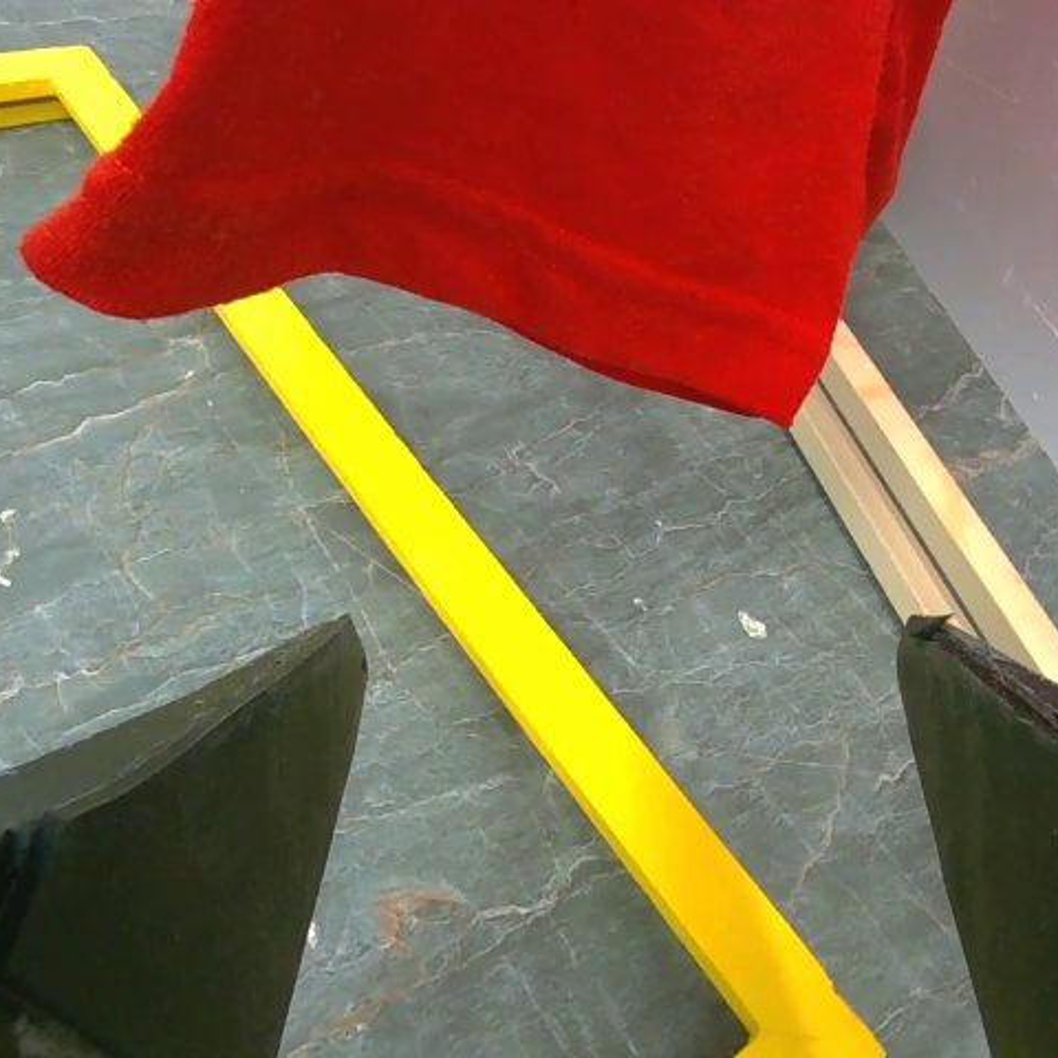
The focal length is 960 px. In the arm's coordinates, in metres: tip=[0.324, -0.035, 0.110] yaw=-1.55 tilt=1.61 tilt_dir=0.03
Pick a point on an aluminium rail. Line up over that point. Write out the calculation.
Aluminium rail: at (920, 505)
Where the gripper would land: (542, 881)
Error right in the image ~ 0.099 m
Error up in the image ~ 0.104 m
Image right, in the arm's axes = (cos(yaw), sin(yaw)) = (cos(-1.55), sin(-1.55)) = (0.021, -1.000)
Image up, in the arm's axes = (-sin(yaw), cos(yaw)) = (1.000, 0.021)
Move = error right * image right + error up * image up = 0.099 * (0.021, -1.000) + 0.104 * (1.000, 0.021) = (0.106, -0.097) m
Goal = tip + move = (0.324, -0.035) + (0.106, -0.097) = (0.430, -0.132) m
Length of the move = sqrt(0.106**2 + (-0.097)**2) = 0.144 m
Lined up before the move (within 0.02 m)? 0.144 >= 0.02, so no
